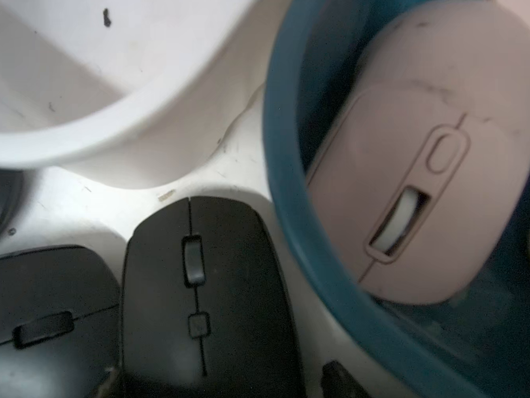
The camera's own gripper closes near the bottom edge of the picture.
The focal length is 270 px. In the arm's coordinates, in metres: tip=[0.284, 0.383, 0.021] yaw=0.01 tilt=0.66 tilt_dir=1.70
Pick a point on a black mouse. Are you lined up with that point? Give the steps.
Black mouse: at (207, 318)
Where the gripper would land if it went straight down: (228, 375)
Offset right in the image ~ -0.005 m
Offset up in the image ~ 0.021 m
Image right, in the arm's axes = (cos(yaw), sin(yaw)) = (cos(0.01), sin(0.01)) = (1.000, 0.010)
Image up, in the arm's axes = (-sin(yaw), cos(yaw)) = (-0.010, 1.000)
Move = offset right * image right + offset up * image up = -0.005 * (1.000, 0.010) + 0.021 * (-0.010, 1.000) = (-0.005, 0.021) m
Goal = tip + move = (0.284, 0.383) + (-0.005, 0.021) = (0.279, 0.404) m
Distance to move = sqrt((-0.005)**2 + 0.021**2) = 0.022 m
Lined up (within 0.02 m)? 0.022 >= 0.02, so no
